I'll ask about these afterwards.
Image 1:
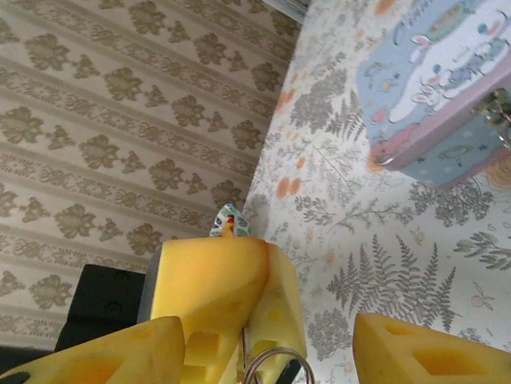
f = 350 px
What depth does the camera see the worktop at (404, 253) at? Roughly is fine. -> Depth: 31cm.
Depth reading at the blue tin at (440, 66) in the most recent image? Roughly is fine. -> 24cm from the camera.
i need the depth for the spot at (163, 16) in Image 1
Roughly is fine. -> Maybe 71cm.
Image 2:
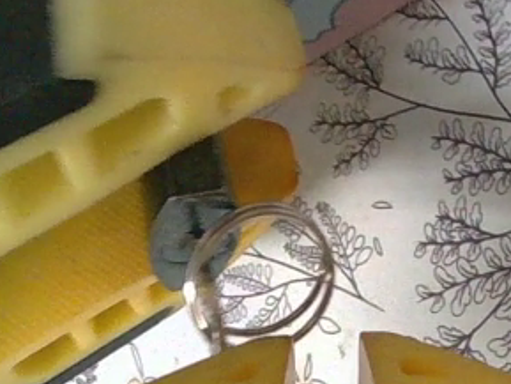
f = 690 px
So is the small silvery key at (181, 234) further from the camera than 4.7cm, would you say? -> yes
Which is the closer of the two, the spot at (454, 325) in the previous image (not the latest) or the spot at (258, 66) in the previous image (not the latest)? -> The closer one is the spot at (454, 325) in the previous image (not the latest).
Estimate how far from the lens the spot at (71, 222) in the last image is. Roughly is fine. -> About 11cm.
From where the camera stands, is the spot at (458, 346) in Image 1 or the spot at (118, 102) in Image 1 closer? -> That's the spot at (458, 346) in Image 1.
